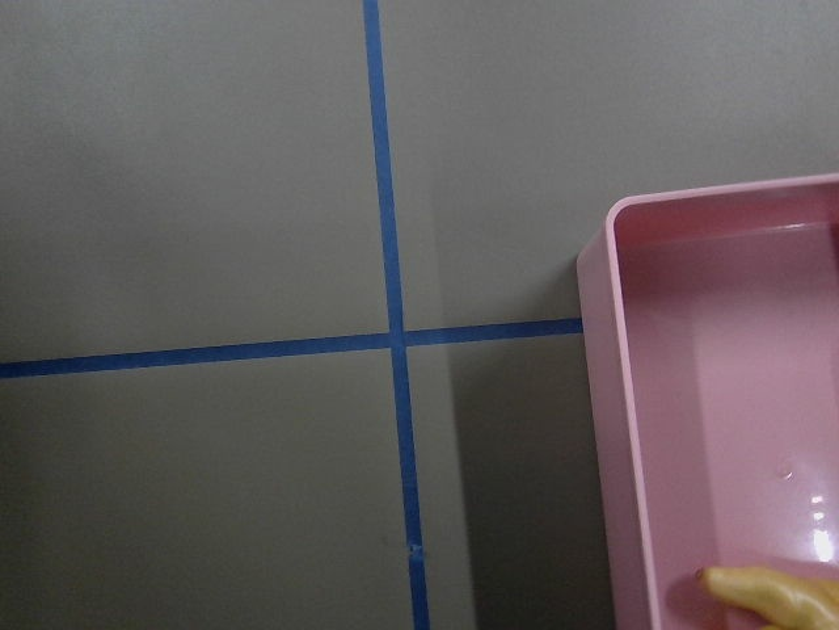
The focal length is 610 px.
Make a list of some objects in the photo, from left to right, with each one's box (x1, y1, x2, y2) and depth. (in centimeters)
- pink plastic bin: [578, 175, 839, 630], 38.3 cm
- yellow banana: [697, 567, 839, 630], 34.8 cm

